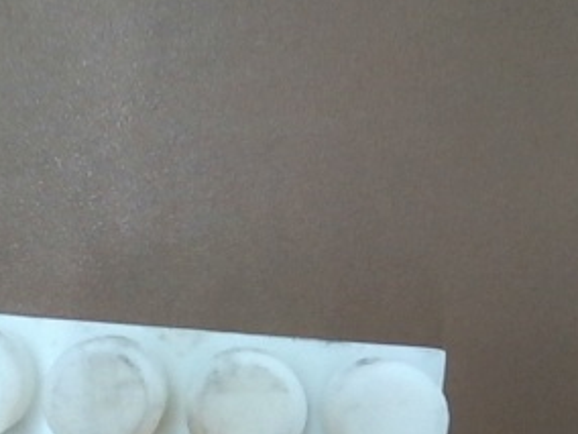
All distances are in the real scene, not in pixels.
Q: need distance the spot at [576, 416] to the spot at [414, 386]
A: 0.057 meters
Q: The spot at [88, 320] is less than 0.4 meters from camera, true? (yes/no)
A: yes
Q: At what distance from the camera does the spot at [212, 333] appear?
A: 0.186 meters
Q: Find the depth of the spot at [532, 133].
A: 0.206 meters
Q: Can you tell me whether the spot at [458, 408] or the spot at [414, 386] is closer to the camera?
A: the spot at [414, 386]
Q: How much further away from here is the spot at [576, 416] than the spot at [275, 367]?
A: 0.032 meters
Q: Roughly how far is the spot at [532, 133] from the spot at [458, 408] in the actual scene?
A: 0.071 meters
